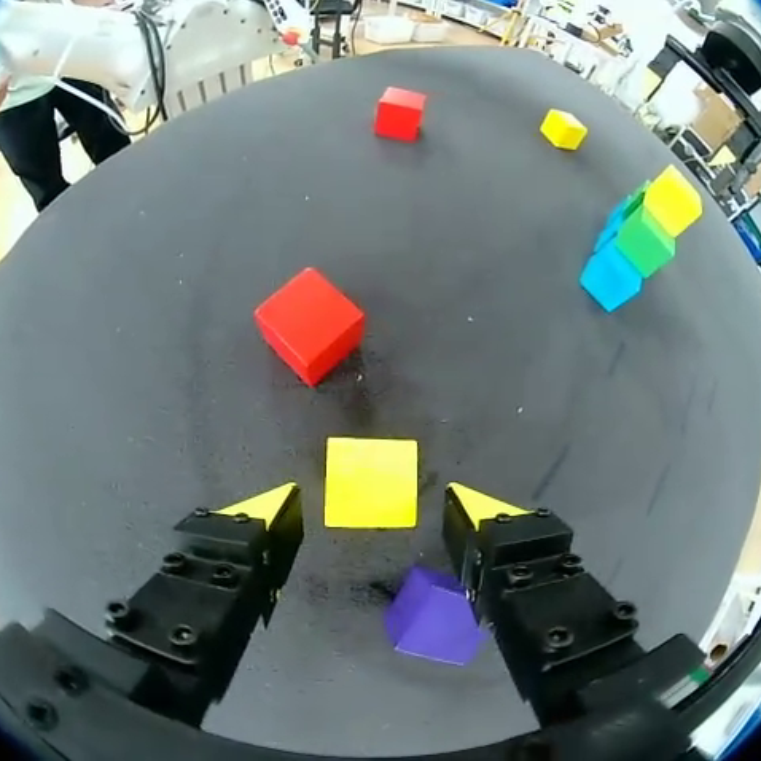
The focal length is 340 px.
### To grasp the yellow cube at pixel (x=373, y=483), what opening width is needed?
3.0 centimeters.

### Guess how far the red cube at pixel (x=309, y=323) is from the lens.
11.8 centimeters.

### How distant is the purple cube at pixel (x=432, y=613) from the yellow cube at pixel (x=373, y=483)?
5.2 centimeters.

